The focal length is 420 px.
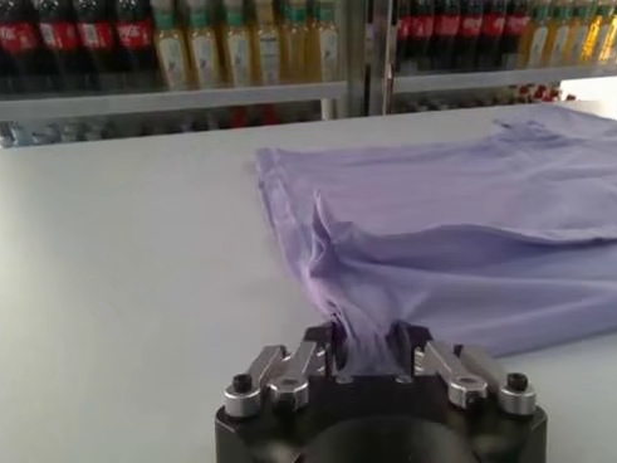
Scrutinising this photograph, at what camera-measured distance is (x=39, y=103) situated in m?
0.905

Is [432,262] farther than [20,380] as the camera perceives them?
Yes

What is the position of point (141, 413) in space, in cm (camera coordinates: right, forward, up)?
(-7.9, 20.0, -8.6)

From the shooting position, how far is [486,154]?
0.444m

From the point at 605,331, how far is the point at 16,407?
31.2cm

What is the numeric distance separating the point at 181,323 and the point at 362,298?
0.360 feet

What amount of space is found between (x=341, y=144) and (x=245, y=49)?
23.77 inches

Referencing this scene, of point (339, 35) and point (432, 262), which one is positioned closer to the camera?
point (432, 262)

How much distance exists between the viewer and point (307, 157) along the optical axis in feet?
1.418

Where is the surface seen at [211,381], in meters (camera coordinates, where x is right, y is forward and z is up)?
(-0.049, 0.214, -0.076)

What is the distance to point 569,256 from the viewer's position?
28.3cm

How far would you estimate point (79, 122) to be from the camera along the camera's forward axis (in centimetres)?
112.2

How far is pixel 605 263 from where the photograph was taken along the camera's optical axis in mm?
275

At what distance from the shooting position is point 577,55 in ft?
3.856

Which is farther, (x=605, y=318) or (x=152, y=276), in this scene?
(x=152, y=276)

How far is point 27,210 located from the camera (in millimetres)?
367

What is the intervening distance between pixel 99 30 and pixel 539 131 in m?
0.860

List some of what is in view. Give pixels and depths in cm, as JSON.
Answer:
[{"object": "T-shirt", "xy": [505, 238], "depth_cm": 28.4}]
